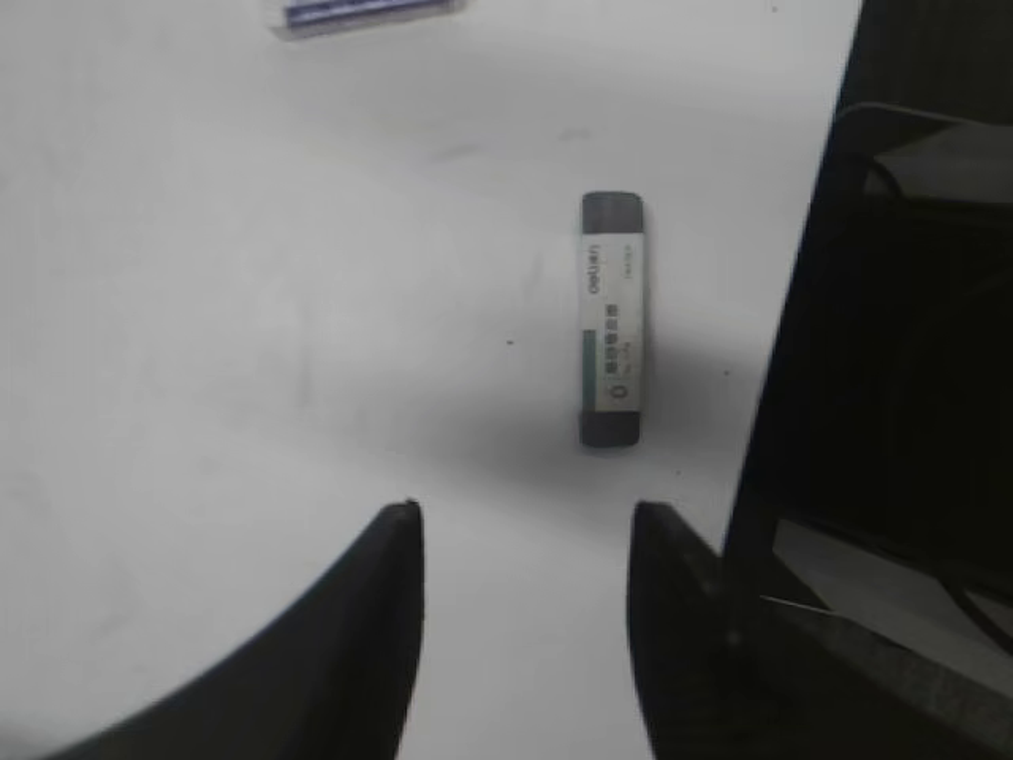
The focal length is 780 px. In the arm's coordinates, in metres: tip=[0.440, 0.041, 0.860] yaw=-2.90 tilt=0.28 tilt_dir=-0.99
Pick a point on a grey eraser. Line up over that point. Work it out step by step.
Grey eraser: pixel (613, 341)
Spot straight below the gripper: (550, 449)
Gap right in the image ≈ 0.016 m
Gap up in the image ≈ 0.029 m
Image right, in the arm's axes = (cos(yaw), sin(yaw)) = (cos(-2.90), sin(-2.90)) = (-0.971, -0.239)
Image up, in the arm's axes = (-sin(yaw), cos(yaw)) = (0.239, -0.971)
Move = gap right × image right + gap up × image up = 0.016 × (-0.971, -0.239) + 0.029 × (0.239, -0.971) = (-0.009, -0.032) m
Target = tip + move = (0.440, 0.041) + (-0.009, -0.032) = (0.431, 0.009) m
Distance to move = √((-0.009)² + (-0.032)²) = 0.033 m
Lined up before the move (within 0.02 m)? 0.033 ≥ 0.02, so no
